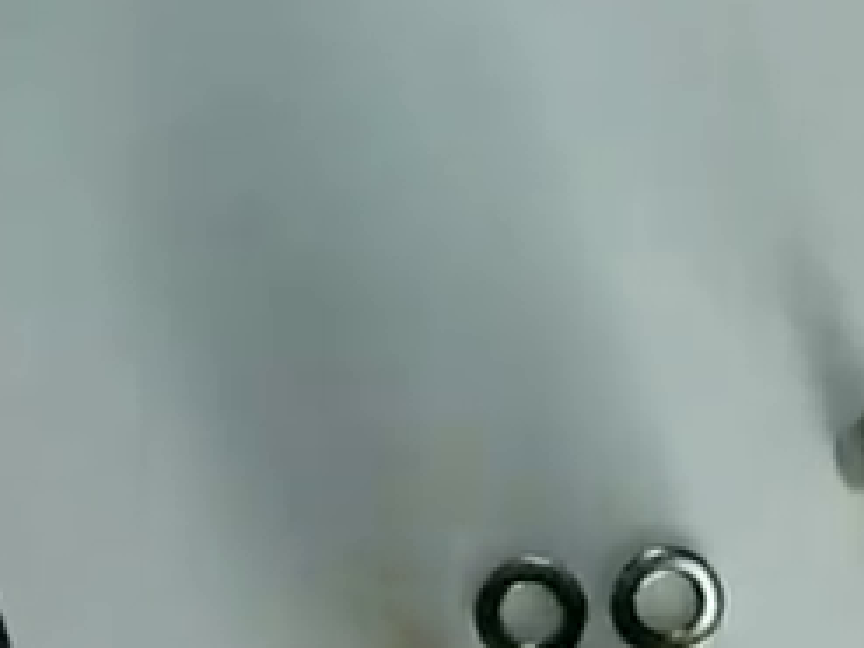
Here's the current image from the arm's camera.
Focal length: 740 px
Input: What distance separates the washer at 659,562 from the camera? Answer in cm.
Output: 12.3 cm
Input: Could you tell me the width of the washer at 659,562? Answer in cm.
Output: 1.8 cm
